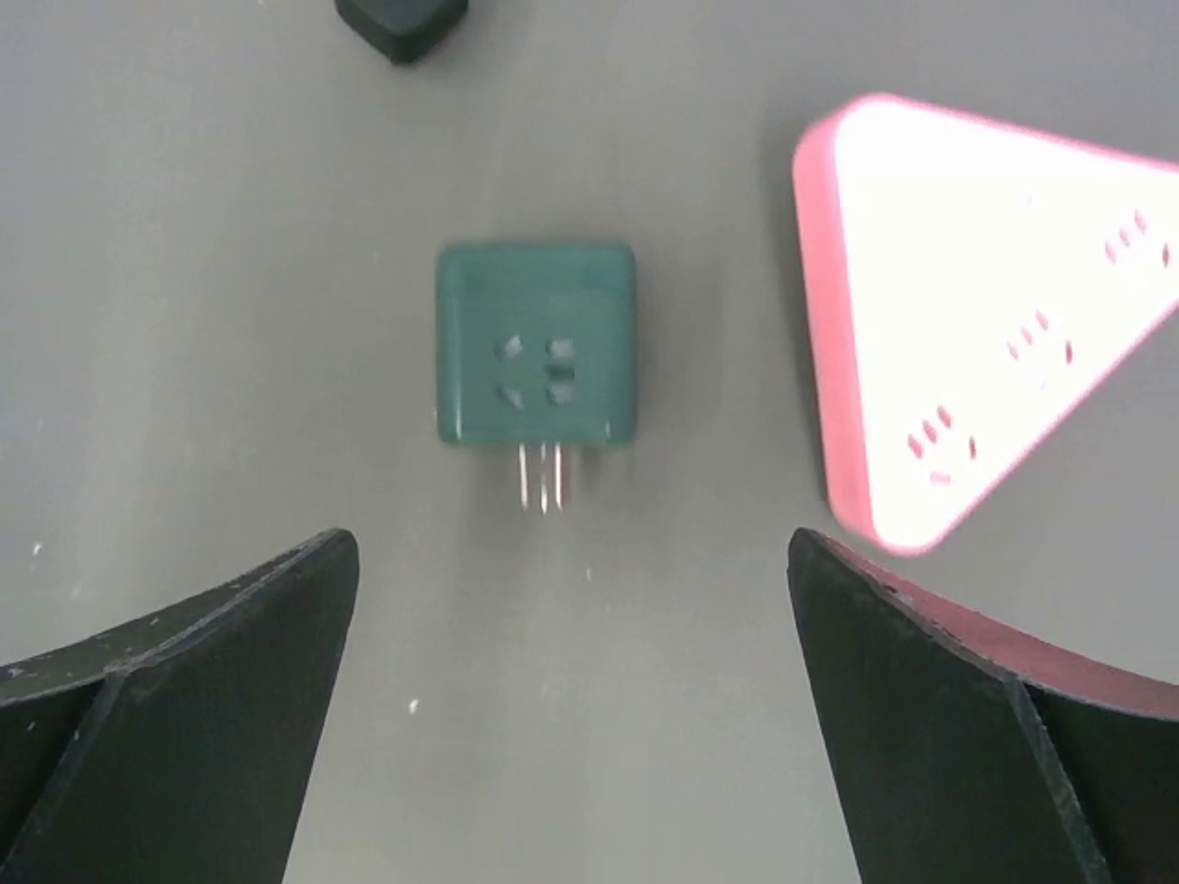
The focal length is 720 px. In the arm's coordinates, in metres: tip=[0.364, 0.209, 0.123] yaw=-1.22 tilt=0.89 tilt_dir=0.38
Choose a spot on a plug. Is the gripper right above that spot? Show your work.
Plug: at (535, 330)
Spot straight below the gripper: (583, 510)
Error right in the picture: about -0.013 m
Error up in the picture: about 0.053 m
Picture right, in the arm's axes = (cos(yaw), sin(yaw)) = (cos(-1.22), sin(-1.22)) = (0.344, -0.939)
Picture up, in the arm's axes = (-sin(yaw), cos(yaw)) = (0.939, 0.344)
Move = error right * picture right + error up * picture up = -0.013 * (0.344, -0.939) + 0.053 * (0.939, 0.344) = (0.045, 0.030) m
Target = tip + move = (0.364, 0.209) + (0.045, 0.030) = (0.409, 0.239) m
Distance to move = sqrt(0.045^2 + 0.030^2) = 0.054 m
Lined up (within 0.02 m)? 0.054 >= 0.02, so no
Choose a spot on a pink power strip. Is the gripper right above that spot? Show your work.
Pink power strip: at (988, 266)
Spot straight below the gripper: (583, 510)
Error right in the picture: about 0.121 m
Error up in the picture: about 0.076 m
Picture right, in the arm's axes = (cos(yaw), sin(yaw)) = (cos(-1.22), sin(-1.22)) = (0.344, -0.939)
Picture up, in the arm's axes = (-sin(yaw), cos(yaw)) = (0.939, 0.344)
Move = error right * picture right + error up * picture up = 0.121 * (0.344, -0.939) + 0.076 * (0.939, 0.344) = (0.113, -0.087) m
Target = tip + move = (0.364, 0.209) + (0.113, -0.087) = (0.477, 0.122) m
Distance to move = sqrt(0.113^2 + (-0.087)^2) = 0.143 m
Lined up (within 0.02 m)? 0.143 >= 0.02, so no
